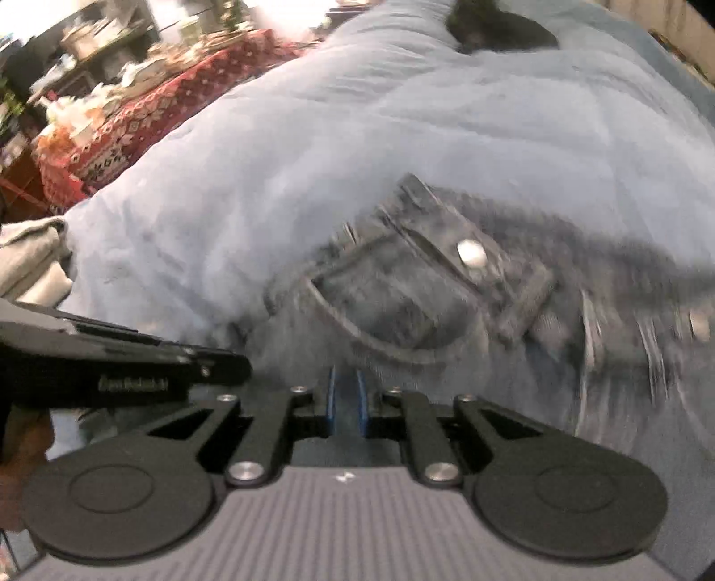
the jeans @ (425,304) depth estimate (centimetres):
17.8
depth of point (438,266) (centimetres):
19.2
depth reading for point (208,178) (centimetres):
29.7
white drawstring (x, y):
not visible
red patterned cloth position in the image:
(133,120)
